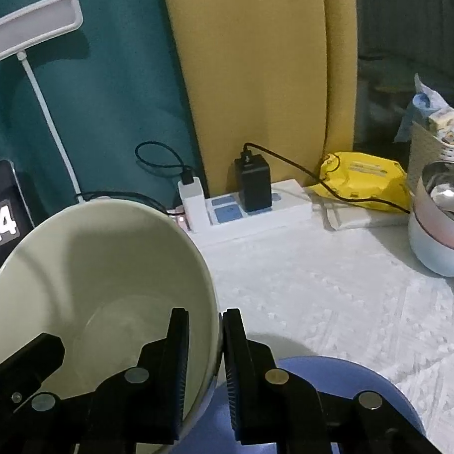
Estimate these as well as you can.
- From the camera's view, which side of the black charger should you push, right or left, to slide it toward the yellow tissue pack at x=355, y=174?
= left
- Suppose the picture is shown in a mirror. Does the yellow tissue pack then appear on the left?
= yes
